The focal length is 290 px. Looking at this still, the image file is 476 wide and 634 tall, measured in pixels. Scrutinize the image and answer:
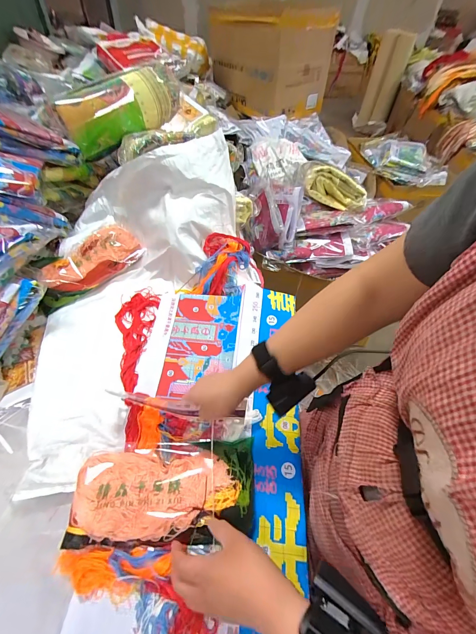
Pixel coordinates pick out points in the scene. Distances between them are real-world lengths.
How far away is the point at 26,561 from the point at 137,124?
956 mm

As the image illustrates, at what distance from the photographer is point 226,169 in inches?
27.07

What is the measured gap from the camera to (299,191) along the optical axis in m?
1.068

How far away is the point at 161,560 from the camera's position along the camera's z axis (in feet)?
1.229

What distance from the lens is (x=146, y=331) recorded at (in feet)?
2.112

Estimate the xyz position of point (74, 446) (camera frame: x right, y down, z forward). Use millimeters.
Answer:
(-274, 217, 478)

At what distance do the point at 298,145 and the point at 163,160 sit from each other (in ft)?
4.300

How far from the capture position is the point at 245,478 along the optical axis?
0.445 metres

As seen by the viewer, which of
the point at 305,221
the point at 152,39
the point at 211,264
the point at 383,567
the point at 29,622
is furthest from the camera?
the point at 152,39

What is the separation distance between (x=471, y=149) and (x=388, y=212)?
1.235 metres

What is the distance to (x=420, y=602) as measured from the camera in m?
0.226

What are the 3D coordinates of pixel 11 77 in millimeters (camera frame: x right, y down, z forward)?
(-944, -999, 1186)

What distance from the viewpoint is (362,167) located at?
1728mm

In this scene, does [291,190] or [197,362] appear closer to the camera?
[197,362]

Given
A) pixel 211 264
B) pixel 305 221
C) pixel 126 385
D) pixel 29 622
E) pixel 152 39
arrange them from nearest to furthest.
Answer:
pixel 29 622
pixel 126 385
pixel 211 264
pixel 305 221
pixel 152 39

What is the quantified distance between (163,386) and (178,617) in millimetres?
324

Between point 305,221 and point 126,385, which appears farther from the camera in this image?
point 305,221

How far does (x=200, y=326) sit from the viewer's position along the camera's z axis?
647 millimetres

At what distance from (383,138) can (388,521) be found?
2216 millimetres

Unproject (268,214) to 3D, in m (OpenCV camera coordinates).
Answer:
(0.118, -0.397, 1.103)

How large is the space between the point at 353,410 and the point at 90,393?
46.3cm

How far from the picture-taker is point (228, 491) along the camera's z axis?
427 mm
